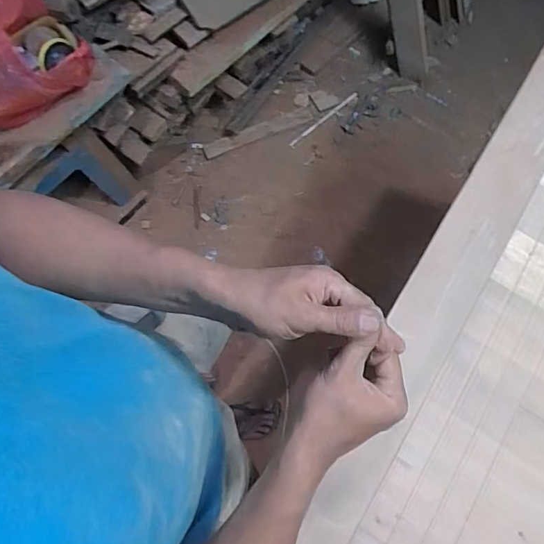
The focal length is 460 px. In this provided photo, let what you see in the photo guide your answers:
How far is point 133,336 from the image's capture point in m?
0.442

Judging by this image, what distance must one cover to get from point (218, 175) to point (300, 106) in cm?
42.1

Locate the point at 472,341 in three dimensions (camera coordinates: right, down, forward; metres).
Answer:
(0.309, 0.108, 0.702)

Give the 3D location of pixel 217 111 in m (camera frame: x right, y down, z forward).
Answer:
(-0.207, -0.614, 1.805)

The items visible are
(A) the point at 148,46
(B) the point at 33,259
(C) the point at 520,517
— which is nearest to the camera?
(B) the point at 33,259

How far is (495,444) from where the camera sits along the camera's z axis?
65.1 cm

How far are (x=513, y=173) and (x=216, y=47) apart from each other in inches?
39.98

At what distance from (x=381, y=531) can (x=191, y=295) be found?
45.6 centimetres

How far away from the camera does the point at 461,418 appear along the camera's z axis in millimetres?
665

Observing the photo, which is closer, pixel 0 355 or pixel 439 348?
pixel 0 355

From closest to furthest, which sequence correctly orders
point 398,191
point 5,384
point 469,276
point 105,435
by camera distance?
point 5,384
point 105,435
point 469,276
point 398,191

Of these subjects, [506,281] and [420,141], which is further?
[420,141]

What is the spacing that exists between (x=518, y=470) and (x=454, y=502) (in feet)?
0.344

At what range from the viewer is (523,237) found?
2.503 feet

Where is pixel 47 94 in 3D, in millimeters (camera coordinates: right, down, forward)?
(-549, -435, 1170)

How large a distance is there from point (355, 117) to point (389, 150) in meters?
0.189

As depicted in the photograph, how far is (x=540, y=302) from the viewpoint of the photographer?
2.388ft

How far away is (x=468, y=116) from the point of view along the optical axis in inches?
66.85

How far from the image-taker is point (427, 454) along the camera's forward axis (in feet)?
2.124

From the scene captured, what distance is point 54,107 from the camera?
1.210m

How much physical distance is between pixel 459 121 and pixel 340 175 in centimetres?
47.8

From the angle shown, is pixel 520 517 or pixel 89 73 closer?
pixel 520 517

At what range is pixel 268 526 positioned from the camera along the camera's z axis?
14.45 inches
